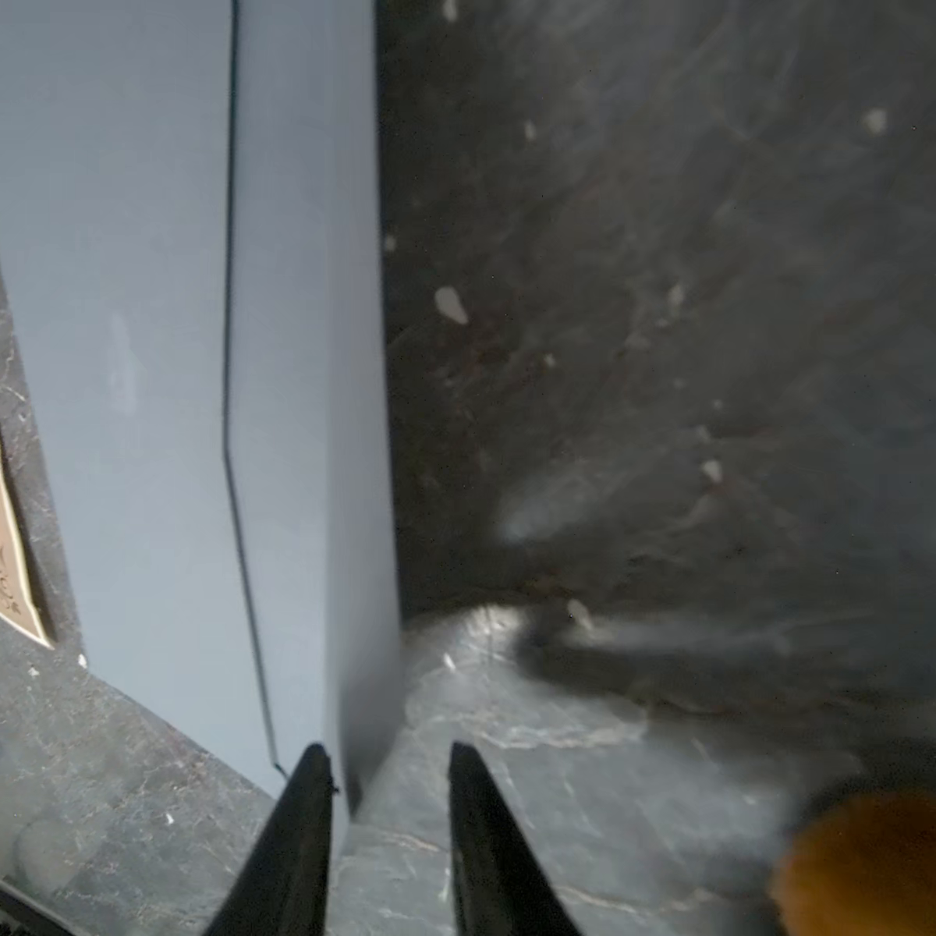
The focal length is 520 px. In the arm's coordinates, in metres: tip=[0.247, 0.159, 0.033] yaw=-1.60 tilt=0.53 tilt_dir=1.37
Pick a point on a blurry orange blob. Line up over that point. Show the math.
Blurry orange blob: pixel (923, 867)
Spot straight below the gripper: (451, 688)
Offset right in the image ≈ 0.073 m
Offset up in the image ≈ 0.009 m, ignoring height (the point only appears below the landing spot because of the viewpoint)
Image right, in the arm's axes = (cos(yaw), sin(yaw)) = (cos(-1.60), sin(-1.60)) = (-0.029, -1.000)
Image up, in the arm's axes = (-sin(yaw), cos(yaw)) = (1.000, -0.029)
Move = offset right * image right + offset up * image up = 0.073 * (-0.029, -1.000) + 0.009 * (1.000, -0.029) = (0.007, -0.073) m
Target = tip + move = (0.247, 0.159) + (0.007, -0.073) = (0.254, 0.086) m
Distance to move = sqrt(0.007^2 + (-0.073)^2) = 0.073 m
Lined up already (within 0.02 m)? 0.073 >= 0.02, so no
